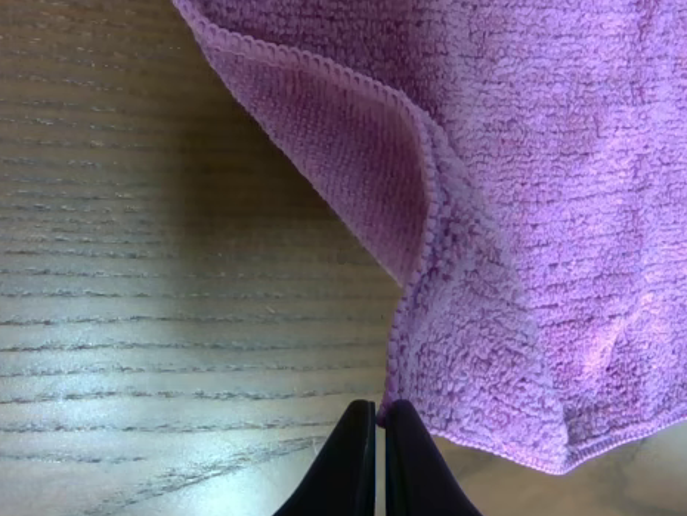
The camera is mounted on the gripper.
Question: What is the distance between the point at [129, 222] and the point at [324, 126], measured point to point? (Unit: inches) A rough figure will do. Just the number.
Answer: 2

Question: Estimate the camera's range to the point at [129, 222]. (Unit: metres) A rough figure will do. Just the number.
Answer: 0.13

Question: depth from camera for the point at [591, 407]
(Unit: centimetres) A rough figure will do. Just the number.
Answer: 17

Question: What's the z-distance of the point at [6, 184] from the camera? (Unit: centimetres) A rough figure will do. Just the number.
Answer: 12

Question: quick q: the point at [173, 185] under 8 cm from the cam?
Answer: no

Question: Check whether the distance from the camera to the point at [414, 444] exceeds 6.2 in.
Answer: no

